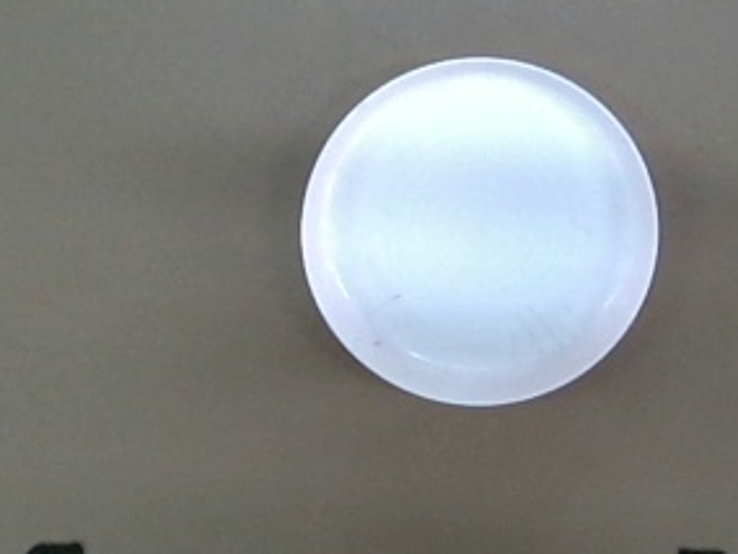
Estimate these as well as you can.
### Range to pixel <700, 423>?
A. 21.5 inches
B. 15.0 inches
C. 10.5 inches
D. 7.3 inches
A.

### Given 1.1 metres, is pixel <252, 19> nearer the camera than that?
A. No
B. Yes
B.

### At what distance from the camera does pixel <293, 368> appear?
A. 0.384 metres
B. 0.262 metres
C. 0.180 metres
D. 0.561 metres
D.

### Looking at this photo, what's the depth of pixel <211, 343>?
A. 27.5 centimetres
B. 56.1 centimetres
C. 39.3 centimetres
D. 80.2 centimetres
B.

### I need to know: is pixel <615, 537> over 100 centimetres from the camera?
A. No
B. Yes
A.

